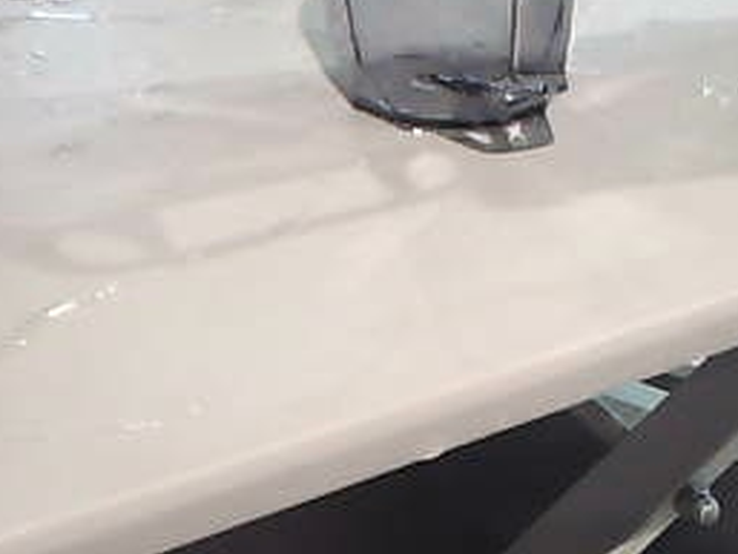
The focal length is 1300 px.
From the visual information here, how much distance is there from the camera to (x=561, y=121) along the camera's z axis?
0.393 m

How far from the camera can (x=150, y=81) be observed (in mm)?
419

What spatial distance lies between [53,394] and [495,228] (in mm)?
118

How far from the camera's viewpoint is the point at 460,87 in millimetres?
374

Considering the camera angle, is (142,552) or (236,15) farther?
(236,15)

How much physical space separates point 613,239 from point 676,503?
175mm

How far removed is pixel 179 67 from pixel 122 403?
18.5cm

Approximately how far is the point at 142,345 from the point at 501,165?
124mm

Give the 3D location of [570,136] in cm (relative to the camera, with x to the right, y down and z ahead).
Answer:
(5.9, -4.2, 38.2)

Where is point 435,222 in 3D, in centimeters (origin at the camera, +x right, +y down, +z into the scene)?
(1.7, -1.4, 33.7)

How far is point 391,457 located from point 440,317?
0.135ft

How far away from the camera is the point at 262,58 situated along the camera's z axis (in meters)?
0.437

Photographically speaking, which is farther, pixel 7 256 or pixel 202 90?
pixel 202 90

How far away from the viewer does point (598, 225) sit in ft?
1.098

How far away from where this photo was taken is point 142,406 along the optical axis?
0.270 meters

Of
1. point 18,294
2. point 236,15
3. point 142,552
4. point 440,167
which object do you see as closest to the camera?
point 142,552

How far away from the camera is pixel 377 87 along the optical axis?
38.7 centimetres

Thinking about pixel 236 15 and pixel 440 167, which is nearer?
pixel 440 167

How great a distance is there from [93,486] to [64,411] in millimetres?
25

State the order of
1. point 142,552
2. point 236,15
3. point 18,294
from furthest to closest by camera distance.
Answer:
1. point 236,15
2. point 18,294
3. point 142,552

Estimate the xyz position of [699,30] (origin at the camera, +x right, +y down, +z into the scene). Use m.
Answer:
(0.118, -0.089, 0.464)

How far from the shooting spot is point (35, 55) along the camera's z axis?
0.439 metres

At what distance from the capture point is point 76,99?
0.407m
